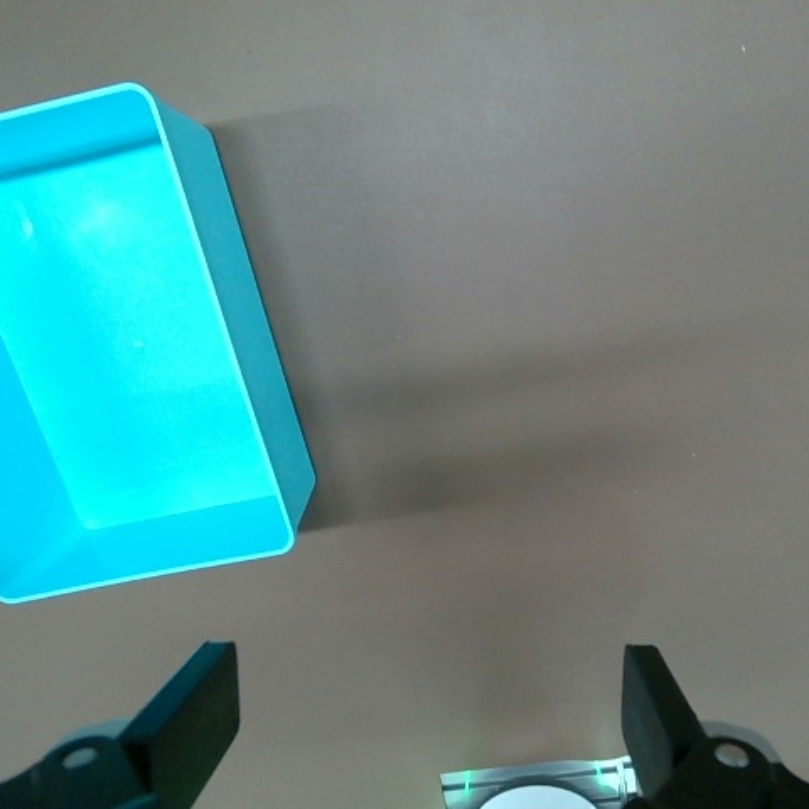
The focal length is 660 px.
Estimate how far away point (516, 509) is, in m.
0.57
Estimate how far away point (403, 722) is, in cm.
64.6
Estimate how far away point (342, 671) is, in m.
0.63
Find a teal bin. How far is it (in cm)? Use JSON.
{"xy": [117, 433], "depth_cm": 56.0}
